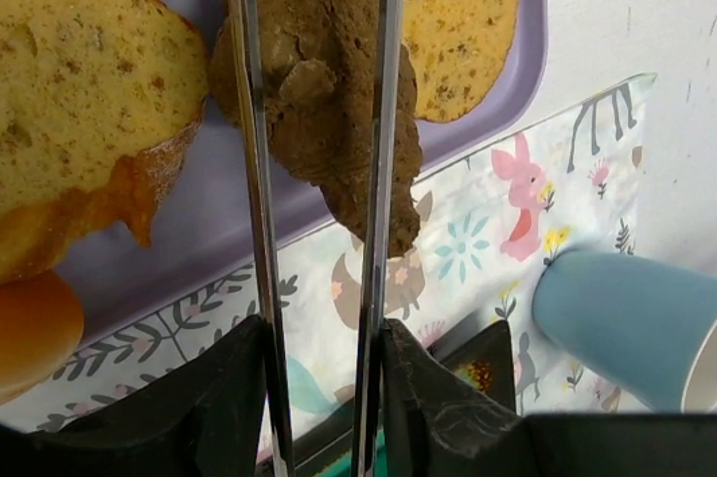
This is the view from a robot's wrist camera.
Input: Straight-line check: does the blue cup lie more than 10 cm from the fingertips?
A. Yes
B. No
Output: A. Yes
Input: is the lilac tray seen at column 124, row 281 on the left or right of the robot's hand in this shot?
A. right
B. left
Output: B. left
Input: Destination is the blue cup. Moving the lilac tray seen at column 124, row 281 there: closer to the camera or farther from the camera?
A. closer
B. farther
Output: B. farther
